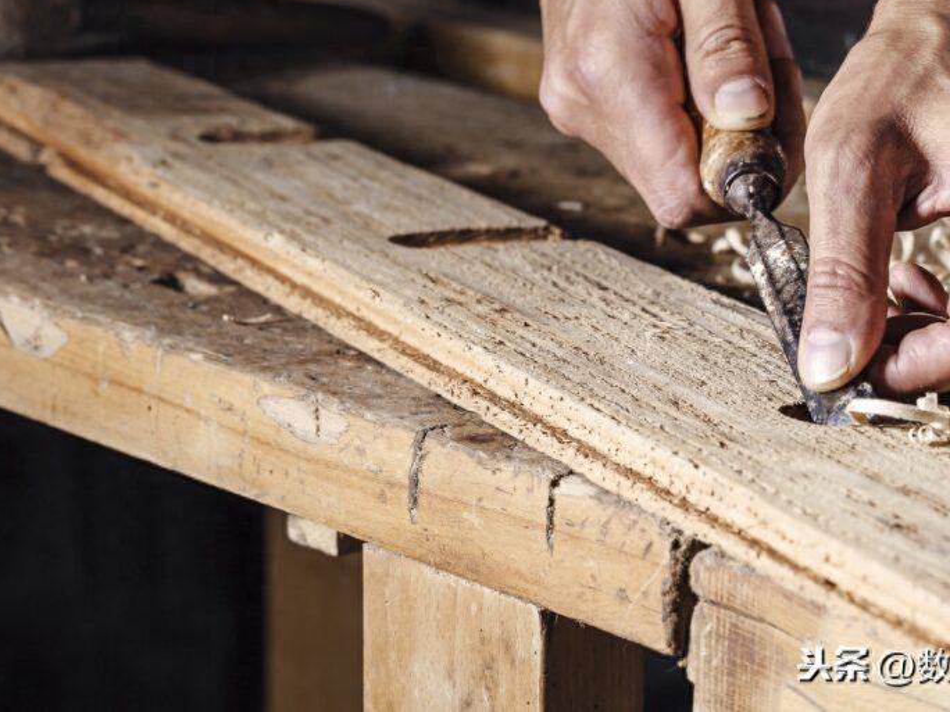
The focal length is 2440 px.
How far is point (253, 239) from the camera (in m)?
0.832
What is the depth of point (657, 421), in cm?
65.9
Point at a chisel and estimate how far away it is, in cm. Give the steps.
Location: (770, 247)
Edge pixels: (707, 122), (838, 424)
Apparent size = √((838 − 707)² + (424 − 122)²) = 329 px
True size ≈ 9.9 cm
Distance = focal length × true size ÷ apparent size = 2440 × 9.9 ÷ 329 = 73.4 cm
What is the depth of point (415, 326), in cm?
73.9
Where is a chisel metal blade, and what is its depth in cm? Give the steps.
Location: (789, 306)
Edge pixels: (753, 206), (835, 422)
Apparent size = √((835 − 753)² + (422 − 206)²) = 231 px
True size ≈ 6.7 cm
Distance = focal length × true size ÷ apparent size = 2440 × 6.7 ÷ 231 = 70.8 cm
